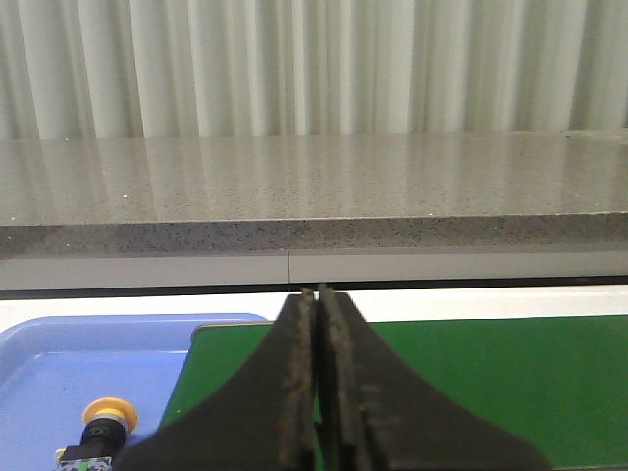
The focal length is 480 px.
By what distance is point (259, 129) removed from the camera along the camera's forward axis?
1.12 meters

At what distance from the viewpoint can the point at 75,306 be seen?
57.6 centimetres

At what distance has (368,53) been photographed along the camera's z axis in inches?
41.60

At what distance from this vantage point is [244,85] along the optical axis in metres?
1.08

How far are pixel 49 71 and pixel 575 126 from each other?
116.7 centimetres

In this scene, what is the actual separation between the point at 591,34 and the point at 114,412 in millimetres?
1116

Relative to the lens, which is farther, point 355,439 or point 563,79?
point 563,79

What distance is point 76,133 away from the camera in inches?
44.20

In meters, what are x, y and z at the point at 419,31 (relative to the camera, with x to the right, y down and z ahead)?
(0.220, -0.383, 1.019)

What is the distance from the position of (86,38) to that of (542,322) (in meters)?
1.04

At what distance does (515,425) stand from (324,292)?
0.752 feet

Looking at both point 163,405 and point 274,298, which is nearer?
point 163,405

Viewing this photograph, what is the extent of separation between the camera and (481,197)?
0.63 metres

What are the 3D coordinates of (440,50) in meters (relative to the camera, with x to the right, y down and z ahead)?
(0.269, -0.351, 1.039)

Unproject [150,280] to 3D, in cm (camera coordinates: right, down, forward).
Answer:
(-20.4, 8.2, 59.9)

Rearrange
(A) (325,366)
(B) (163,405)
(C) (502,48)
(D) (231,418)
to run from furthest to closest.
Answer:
(C) (502,48) > (B) (163,405) > (A) (325,366) > (D) (231,418)

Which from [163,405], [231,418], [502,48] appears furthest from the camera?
[502,48]

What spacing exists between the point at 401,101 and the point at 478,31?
21.2 cm

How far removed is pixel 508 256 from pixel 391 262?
144 mm

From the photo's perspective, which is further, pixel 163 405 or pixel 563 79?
pixel 563 79

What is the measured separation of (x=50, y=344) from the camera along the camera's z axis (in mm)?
478

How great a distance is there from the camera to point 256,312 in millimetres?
552

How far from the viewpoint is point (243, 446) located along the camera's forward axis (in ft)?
0.19
